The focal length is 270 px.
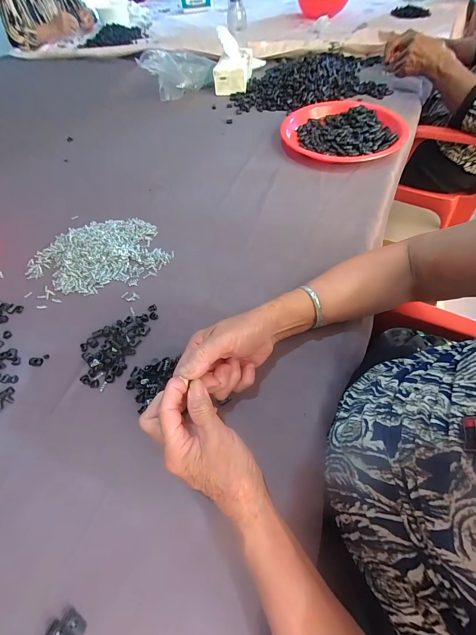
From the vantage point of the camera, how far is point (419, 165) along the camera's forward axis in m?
0.806

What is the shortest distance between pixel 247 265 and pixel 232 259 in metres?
0.027

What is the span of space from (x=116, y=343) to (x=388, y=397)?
341 mm

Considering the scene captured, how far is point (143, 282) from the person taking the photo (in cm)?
43.0

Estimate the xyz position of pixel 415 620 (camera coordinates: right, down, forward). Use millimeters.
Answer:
(155, 265, 236)

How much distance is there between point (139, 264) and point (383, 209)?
444 mm

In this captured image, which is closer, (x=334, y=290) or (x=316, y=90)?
(x=334, y=290)

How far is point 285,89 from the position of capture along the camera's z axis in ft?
2.340

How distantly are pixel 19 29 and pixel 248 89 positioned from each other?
131.2 centimetres

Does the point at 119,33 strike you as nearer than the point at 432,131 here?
No

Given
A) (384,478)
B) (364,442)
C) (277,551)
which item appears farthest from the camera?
(364,442)

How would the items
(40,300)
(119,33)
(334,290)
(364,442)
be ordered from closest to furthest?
1. (364,442)
2. (334,290)
3. (40,300)
4. (119,33)

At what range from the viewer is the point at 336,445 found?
0.314m

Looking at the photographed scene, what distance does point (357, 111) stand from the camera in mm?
621

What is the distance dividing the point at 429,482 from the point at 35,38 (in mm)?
2113

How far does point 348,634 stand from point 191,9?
86.69 inches

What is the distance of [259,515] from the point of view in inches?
8.60

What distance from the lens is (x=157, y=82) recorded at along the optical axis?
75.2 centimetres

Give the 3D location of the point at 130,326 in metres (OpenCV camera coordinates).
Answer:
(-0.151, 0.013, 0.381)

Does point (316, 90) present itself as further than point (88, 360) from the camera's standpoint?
Yes

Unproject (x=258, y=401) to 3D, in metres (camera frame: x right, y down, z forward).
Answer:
(0.024, 0.099, 0.318)

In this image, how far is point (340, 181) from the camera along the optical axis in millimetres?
537

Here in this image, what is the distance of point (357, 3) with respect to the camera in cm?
134.3
